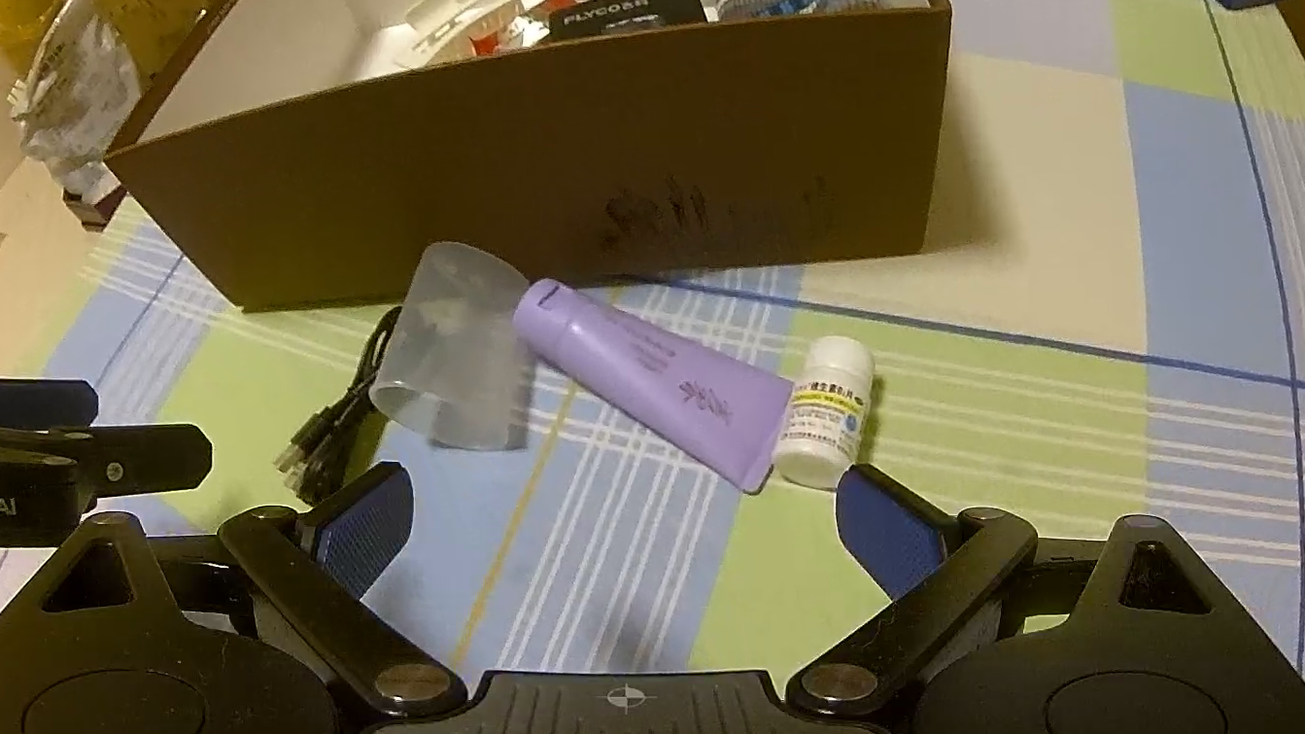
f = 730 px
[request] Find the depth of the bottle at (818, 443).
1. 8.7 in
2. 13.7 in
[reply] 1
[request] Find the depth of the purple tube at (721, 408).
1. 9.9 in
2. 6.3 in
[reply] 1
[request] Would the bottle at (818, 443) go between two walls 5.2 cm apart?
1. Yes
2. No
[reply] 1
